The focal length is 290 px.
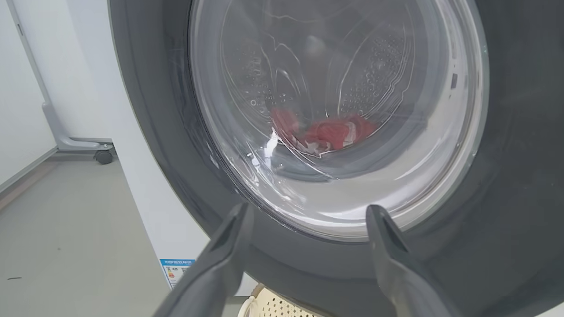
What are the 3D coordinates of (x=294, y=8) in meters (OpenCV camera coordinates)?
(0.016, -0.182, 0.349)

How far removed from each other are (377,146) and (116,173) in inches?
36.23

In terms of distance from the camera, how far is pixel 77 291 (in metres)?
0.61

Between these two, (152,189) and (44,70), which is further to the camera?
(44,70)

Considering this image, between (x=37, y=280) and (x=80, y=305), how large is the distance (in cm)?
14.5

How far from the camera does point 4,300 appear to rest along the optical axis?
1.940 feet

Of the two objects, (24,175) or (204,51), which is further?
(24,175)

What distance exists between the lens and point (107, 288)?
61.2 cm

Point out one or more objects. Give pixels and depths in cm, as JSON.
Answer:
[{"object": "clothes", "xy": [328, 133], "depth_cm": 44.4}]

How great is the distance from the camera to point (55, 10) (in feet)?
2.71

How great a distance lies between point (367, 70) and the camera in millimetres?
381

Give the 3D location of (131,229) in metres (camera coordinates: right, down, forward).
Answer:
(-0.385, 0.185, 0.772)

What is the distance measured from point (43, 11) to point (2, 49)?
0.15 m

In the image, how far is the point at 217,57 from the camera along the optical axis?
35.9cm

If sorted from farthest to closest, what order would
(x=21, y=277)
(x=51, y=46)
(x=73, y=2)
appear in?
(x=51, y=46) → (x=21, y=277) → (x=73, y=2)

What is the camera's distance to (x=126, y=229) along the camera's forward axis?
77.2 centimetres

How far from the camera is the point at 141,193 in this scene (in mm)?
439

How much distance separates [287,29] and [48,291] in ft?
2.29
